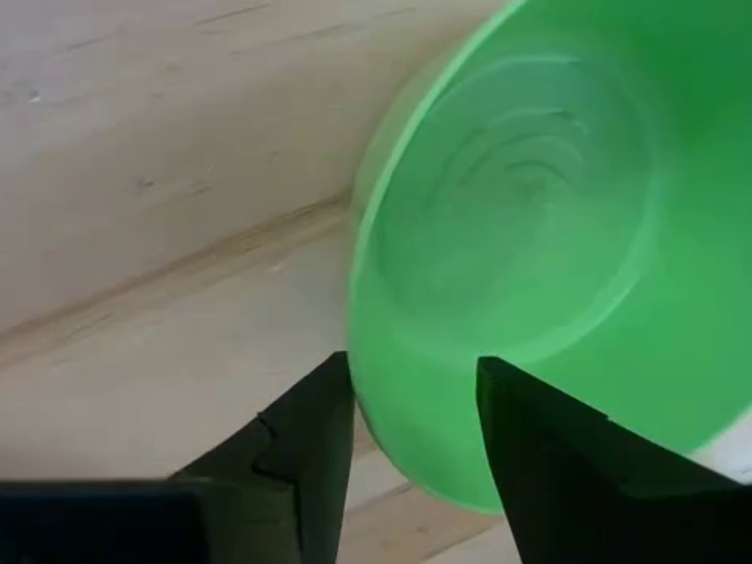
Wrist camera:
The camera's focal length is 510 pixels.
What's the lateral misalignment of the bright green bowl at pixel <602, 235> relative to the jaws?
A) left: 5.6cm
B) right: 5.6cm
B) right: 5.6cm
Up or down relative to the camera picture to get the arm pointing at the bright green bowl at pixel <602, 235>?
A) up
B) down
A) up
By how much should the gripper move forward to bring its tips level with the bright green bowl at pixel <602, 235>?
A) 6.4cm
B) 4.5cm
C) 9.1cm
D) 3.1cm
B) 4.5cm
